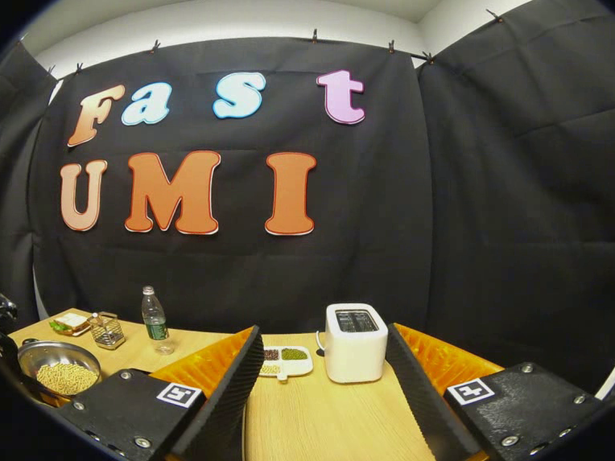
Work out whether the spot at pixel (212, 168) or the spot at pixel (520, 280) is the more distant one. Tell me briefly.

Looks like the spot at pixel (212, 168).

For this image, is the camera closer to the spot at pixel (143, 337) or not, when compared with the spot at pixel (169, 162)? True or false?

true

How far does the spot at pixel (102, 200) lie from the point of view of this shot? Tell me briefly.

Roughly 78.8 cm.

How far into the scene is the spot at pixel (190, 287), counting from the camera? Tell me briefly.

Close to 86.3 cm.

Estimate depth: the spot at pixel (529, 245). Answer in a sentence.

It's roughly 55.4 cm from the lens.

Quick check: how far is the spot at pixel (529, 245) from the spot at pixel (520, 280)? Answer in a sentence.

I'd say 12.5 cm.

